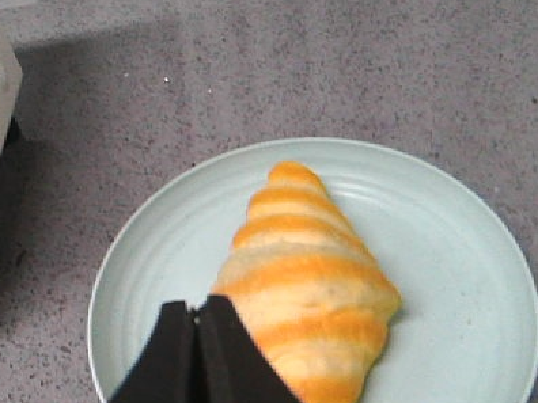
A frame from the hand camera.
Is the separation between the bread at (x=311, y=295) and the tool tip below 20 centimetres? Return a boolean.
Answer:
True
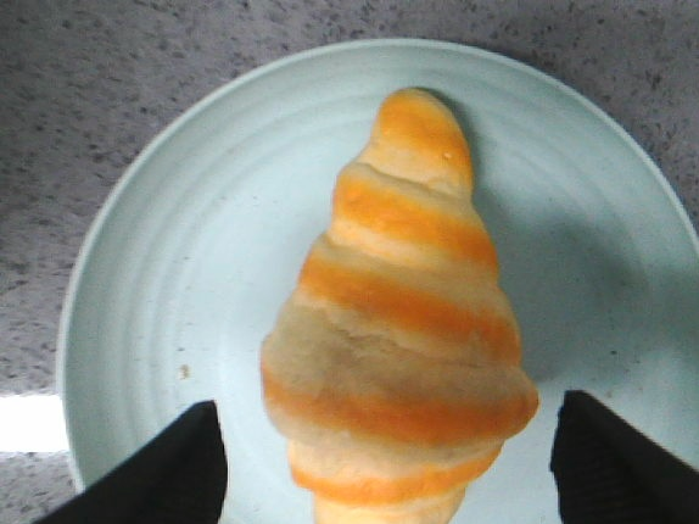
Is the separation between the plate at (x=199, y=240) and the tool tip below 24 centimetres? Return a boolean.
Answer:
True
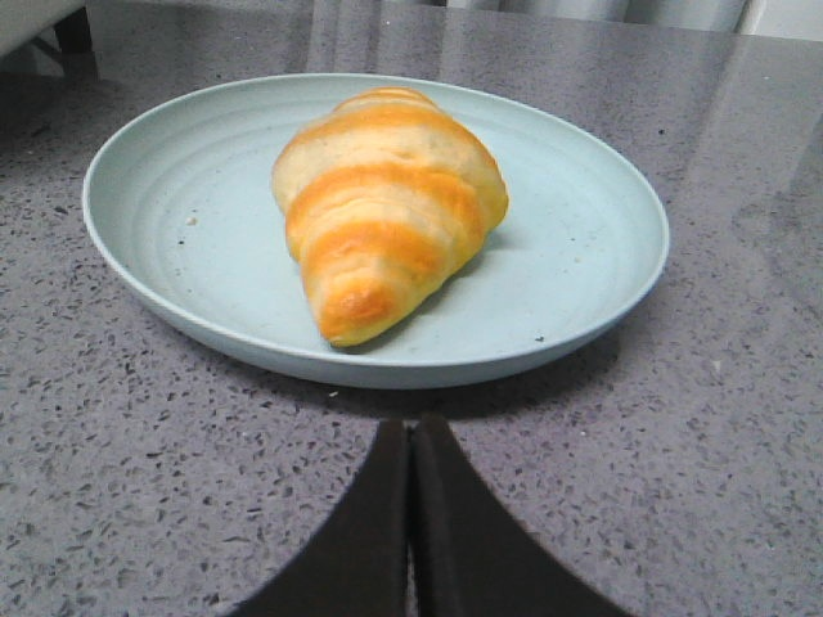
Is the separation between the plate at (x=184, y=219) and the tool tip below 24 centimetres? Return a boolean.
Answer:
True
